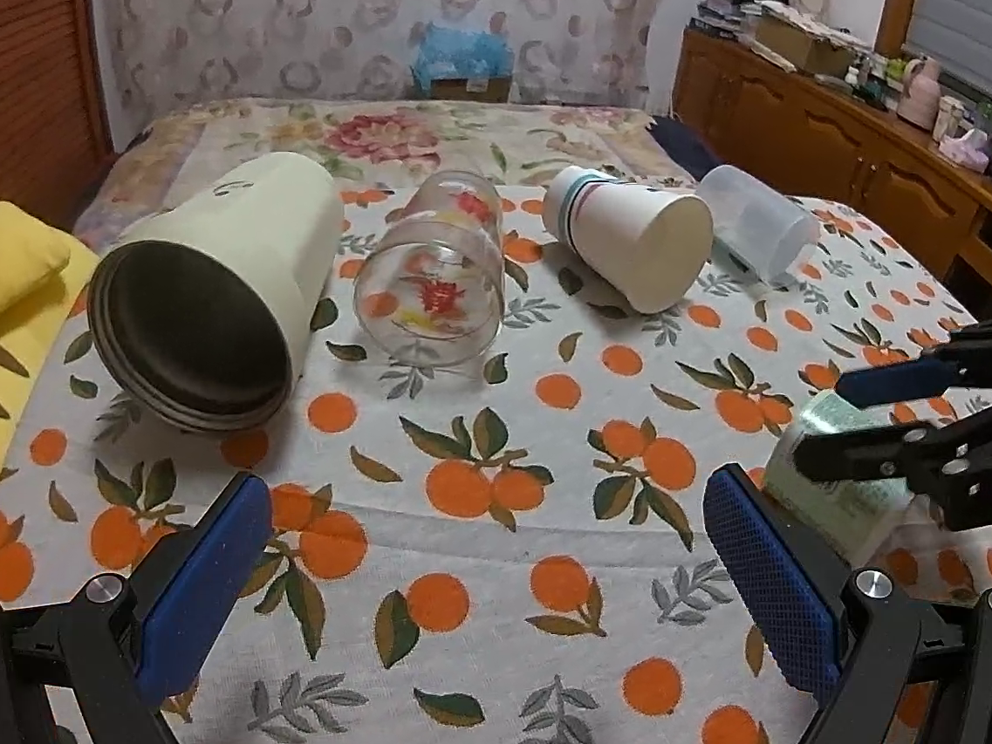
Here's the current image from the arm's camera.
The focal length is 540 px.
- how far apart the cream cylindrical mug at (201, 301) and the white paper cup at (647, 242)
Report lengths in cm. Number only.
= 21.9
